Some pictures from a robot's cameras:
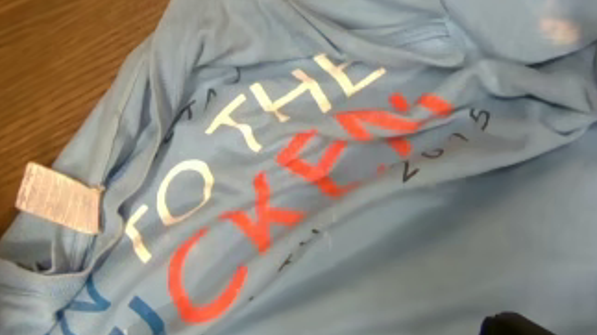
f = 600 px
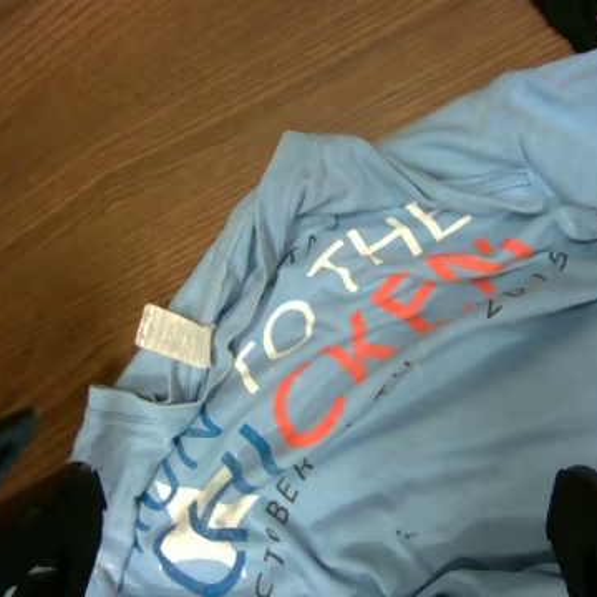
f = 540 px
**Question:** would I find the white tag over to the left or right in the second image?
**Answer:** left

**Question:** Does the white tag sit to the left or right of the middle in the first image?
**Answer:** left

